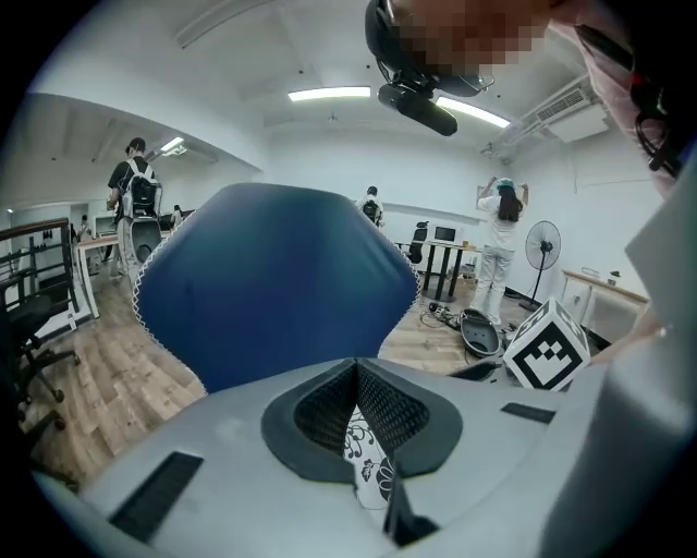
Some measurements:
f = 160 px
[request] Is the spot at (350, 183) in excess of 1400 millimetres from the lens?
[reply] yes
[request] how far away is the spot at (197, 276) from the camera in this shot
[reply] About 16.4 centimetres from the camera.
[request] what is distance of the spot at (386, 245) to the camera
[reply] The depth is 30.6 centimetres.
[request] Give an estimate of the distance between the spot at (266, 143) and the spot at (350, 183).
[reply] About 205.5 centimetres, straight-line.
